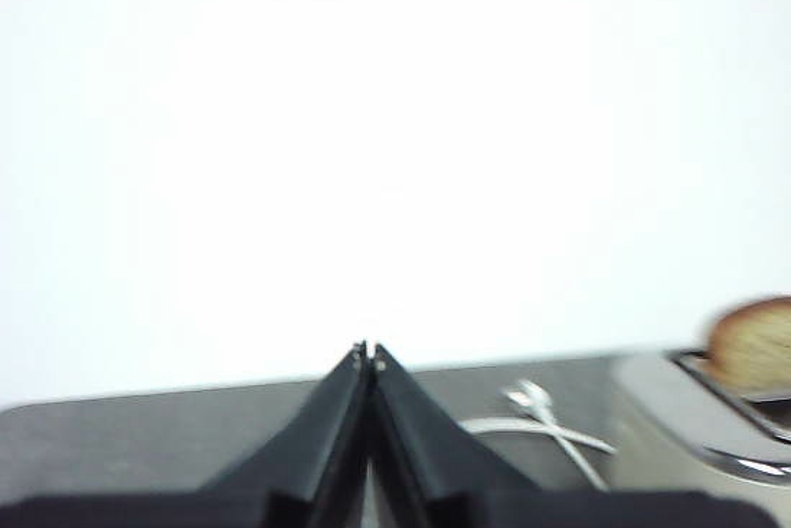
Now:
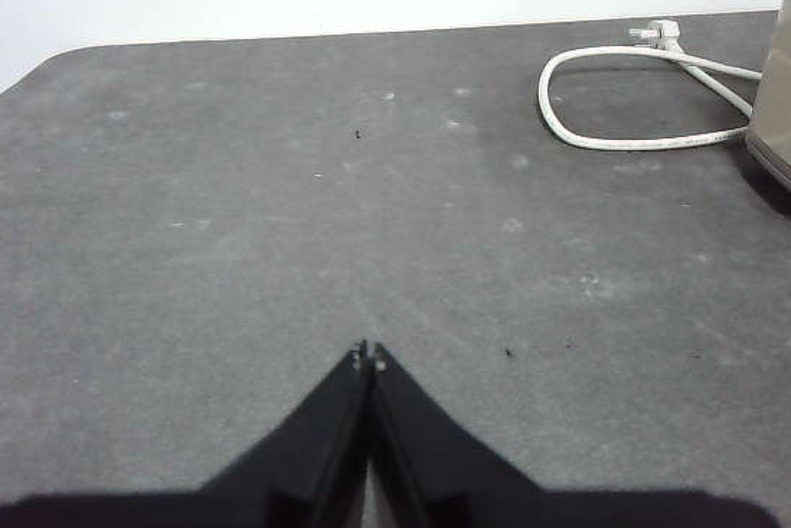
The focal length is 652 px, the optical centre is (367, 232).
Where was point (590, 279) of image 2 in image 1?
out of view
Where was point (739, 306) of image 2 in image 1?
out of view
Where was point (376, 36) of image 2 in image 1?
[289, 388]
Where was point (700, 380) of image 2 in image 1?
out of view
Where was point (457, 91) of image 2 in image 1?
hidden
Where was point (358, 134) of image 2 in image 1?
out of view
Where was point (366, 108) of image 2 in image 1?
hidden
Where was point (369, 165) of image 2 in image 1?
out of view
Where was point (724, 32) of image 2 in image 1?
[581, 383]
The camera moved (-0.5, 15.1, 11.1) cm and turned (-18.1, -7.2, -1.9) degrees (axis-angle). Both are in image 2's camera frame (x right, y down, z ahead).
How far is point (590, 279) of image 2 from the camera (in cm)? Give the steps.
Match in image 1: out of view, so can't triangulate
Estimated depth ≈ 34.9 cm
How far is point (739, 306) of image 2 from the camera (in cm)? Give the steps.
Match in image 1: out of view, so can't triangulate
Estimated depth ≈ 32.5 cm
